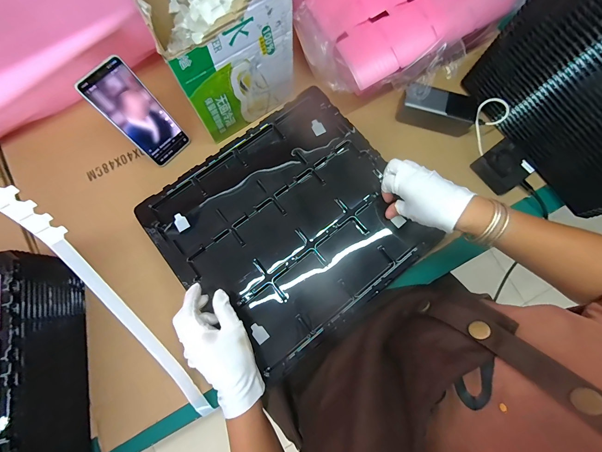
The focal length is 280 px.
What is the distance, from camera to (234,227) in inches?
17.79

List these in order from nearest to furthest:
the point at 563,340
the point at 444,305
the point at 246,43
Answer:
the point at 563,340 < the point at 444,305 < the point at 246,43

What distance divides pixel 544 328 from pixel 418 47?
1.524 feet

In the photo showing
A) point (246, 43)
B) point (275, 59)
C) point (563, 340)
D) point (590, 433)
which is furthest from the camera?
point (275, 59)

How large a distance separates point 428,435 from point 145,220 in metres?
0.45

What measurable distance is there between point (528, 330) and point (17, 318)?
1.877ft

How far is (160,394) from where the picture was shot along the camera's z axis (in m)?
0.50

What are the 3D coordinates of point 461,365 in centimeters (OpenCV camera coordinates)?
(13.7, 11.9, 24.1)

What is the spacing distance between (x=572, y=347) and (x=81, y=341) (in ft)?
2.02

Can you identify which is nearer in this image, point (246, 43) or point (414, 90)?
point (246, 43)

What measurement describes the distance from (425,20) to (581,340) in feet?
1.73

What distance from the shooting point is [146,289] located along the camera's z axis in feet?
1.59

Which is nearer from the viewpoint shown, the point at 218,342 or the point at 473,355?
the point at 473,355

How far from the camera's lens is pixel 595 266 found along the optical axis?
32.6cm

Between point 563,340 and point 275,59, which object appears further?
point 275,59

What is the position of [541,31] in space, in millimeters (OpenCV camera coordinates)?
(376, -303, 439)

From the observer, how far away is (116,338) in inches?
19.05

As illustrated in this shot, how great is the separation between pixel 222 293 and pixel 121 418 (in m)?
0.28

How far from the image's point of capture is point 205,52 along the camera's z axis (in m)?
0.36

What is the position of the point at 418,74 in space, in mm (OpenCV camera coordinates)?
(204, -263, 490)

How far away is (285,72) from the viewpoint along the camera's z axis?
0.49 metres

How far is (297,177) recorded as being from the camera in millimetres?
475

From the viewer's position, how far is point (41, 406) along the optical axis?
37.0 cm
